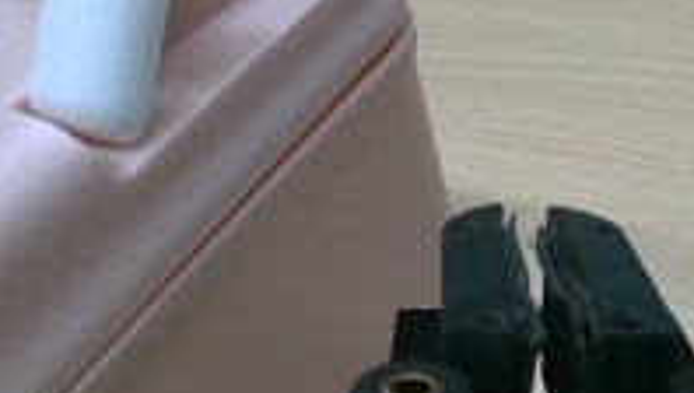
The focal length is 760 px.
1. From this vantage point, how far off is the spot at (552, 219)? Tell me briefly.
It's roughly 10.8 cm from the lens.
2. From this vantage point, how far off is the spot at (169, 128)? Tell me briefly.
It's roughly 12.6 cm from the lens.
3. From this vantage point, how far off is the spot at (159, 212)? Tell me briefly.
It's roughly 12.3 cm from the lens.
